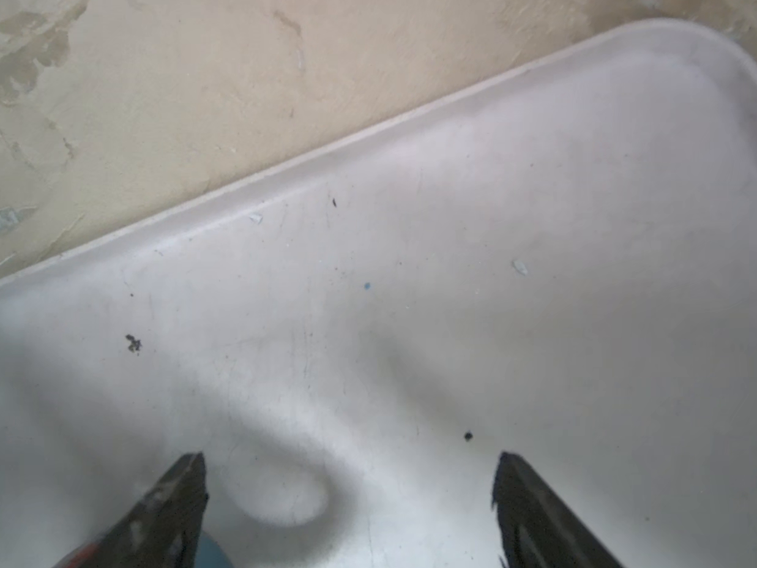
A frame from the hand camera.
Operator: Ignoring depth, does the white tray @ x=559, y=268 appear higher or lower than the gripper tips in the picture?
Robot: higher
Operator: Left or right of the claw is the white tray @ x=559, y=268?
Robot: right
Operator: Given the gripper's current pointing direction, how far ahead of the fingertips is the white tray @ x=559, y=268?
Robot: approximately 71 mm
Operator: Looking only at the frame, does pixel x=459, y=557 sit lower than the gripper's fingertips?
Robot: yes
